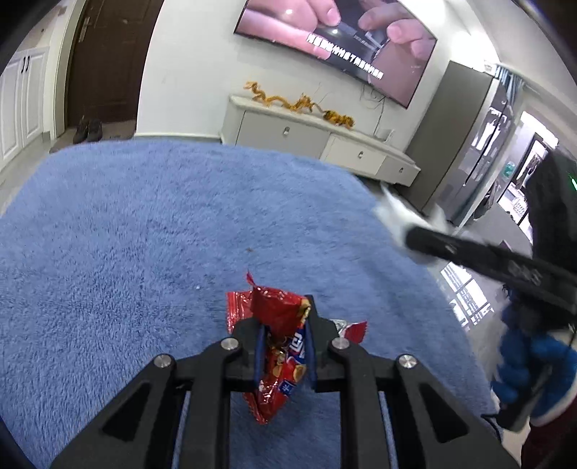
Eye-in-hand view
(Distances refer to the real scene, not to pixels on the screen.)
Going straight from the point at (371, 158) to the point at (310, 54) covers 92.9 cm.
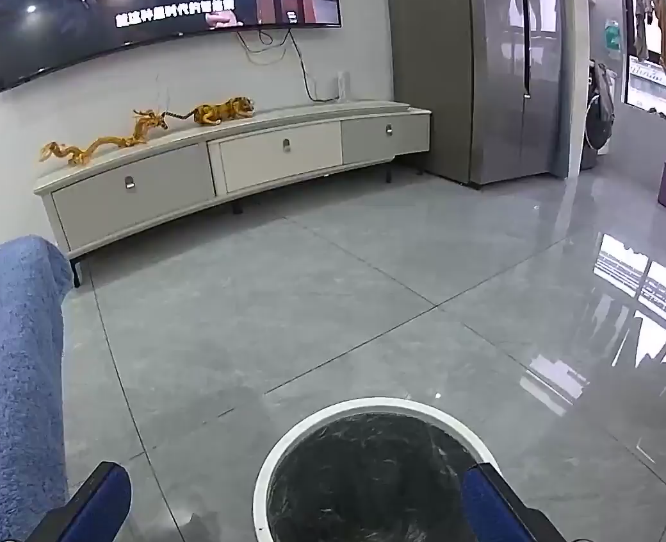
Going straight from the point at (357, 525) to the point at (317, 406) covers 30.8 cm.
